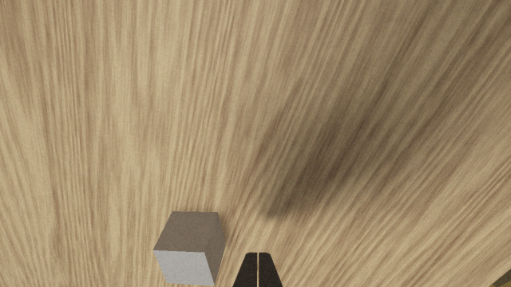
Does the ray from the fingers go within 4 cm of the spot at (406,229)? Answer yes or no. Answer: No
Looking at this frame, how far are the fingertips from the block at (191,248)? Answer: About 3.3 cm
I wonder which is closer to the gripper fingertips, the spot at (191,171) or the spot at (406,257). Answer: The spot at (191,171)
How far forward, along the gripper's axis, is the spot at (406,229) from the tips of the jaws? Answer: About 1.3 cm
